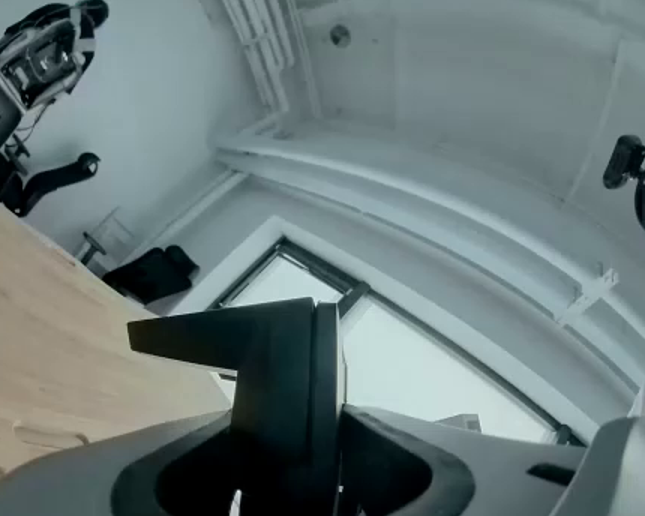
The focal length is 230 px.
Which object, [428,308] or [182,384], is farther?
[428,308]

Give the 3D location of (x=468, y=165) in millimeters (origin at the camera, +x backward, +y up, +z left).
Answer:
(-1821, 819, -1264)

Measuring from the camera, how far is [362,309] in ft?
5.55

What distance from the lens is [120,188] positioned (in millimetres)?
1711

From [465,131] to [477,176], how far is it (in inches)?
19.80

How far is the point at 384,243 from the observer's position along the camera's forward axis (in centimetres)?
160.5

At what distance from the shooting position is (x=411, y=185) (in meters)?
1.17

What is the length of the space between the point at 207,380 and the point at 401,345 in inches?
49.47

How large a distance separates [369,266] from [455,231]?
571mm

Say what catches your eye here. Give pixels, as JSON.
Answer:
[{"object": "black slab", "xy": [276, 362]}]

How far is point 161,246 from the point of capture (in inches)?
73.80

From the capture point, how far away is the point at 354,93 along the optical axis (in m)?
2.32

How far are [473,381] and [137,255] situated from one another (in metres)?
2.95

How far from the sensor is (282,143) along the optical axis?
170.1cm

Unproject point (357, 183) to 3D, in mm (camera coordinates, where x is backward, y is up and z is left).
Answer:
(-1532, 498, -239)

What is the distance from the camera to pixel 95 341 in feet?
1.22

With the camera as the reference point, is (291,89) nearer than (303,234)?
No
